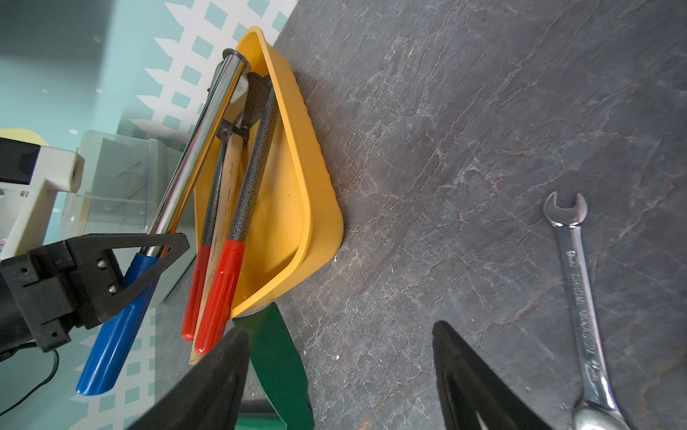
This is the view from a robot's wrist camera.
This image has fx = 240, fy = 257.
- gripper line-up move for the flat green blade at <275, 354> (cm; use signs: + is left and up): +7, -18
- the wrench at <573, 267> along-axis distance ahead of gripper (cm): 5
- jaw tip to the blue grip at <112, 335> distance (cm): 23
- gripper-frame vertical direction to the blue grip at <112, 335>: down
